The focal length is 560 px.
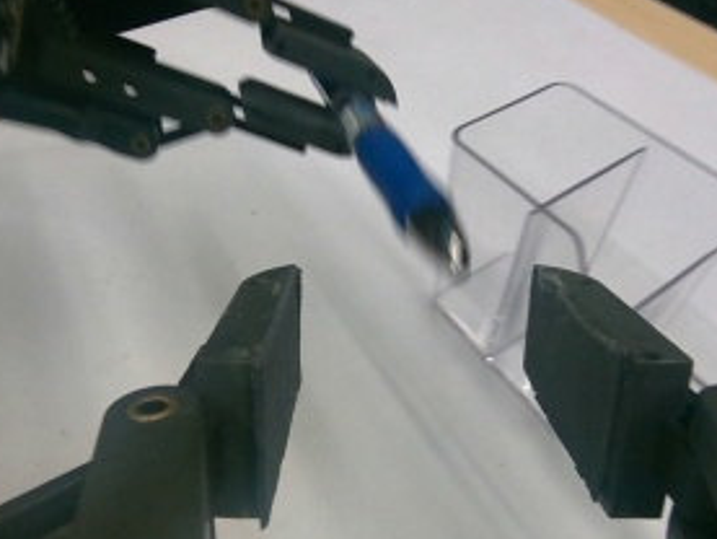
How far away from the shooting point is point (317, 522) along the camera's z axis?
217 mm

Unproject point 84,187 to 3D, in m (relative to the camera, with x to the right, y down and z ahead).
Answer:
(-0.165, -0.049, 0.340)

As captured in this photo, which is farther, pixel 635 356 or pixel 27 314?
pixel 27 314

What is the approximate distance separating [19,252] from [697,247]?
32.7cm

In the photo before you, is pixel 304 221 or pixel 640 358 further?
pixel 304 221

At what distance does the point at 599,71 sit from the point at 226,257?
300mm

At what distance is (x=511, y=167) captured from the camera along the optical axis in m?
0.228

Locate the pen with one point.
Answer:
[405,187]

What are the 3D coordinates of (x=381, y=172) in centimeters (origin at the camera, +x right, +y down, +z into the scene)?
(0.7, -2.7, 16.0)

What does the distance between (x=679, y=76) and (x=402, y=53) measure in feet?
0.659

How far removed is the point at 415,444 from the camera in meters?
0.236

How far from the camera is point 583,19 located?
17.92 inches

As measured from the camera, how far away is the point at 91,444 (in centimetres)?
23.9

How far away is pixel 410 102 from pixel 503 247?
0.700ft

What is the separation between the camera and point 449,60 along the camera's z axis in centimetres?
42.0

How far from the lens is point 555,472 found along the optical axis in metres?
0.227

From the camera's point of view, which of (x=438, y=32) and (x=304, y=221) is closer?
(x=304, y=221)

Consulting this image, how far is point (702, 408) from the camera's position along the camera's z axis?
66mm
